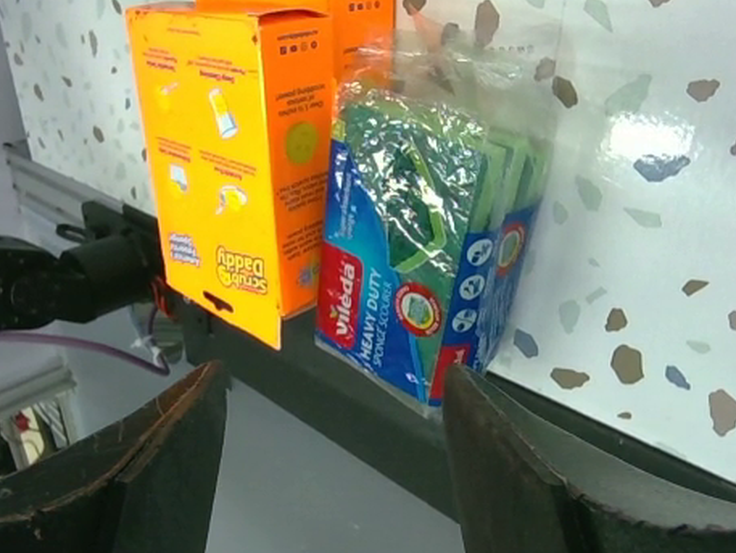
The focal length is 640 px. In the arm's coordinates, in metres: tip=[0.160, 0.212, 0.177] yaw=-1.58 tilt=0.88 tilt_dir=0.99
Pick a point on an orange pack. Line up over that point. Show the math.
Orange pack: pixel (234, 83)
Going straight down, the gripper lands at: (629, 219)
Error right in the picture: about -0.136 m
Error up in the picture: about 0.049 m
Picture right, in the arm's axes = (cos(yaw), sin(yaw)) = (cos(-1.58), sin(-1.58)) = (-0.009, -1.000)
Picture up, in the arm's axes = (-sin(yaw), cos(yaw)) = (1.000, -0.009)
Move = error right * picture right + error up * picture up = -0.136 * (-0.009, -1.000) + 0.049 * (1.000, -0.009) = (0.050, 0.136) m
Goal = tip + move = (0.160, 0.212) + (0.050, 0.136) = (0.210, 0.348) m
Length of the move = sqrt(0.050^2 + 0.136^2) = 0.145 m
Lined up before the move (within 0.02 m)? 0.145 >= 0.02, so no
